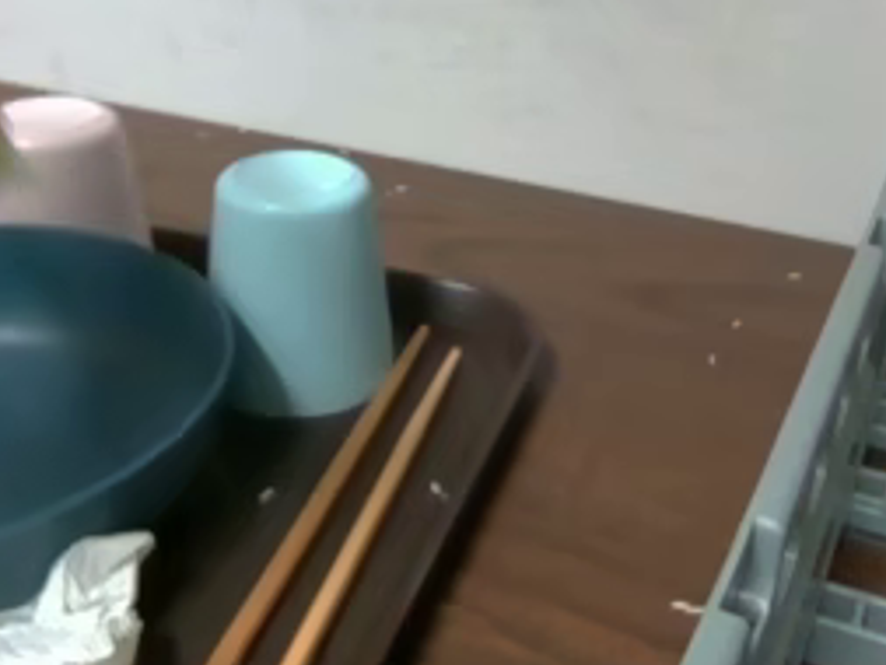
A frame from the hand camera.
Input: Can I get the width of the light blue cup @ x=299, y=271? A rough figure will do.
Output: 2 inches
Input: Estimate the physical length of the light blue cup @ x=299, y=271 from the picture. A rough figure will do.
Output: 4 inches
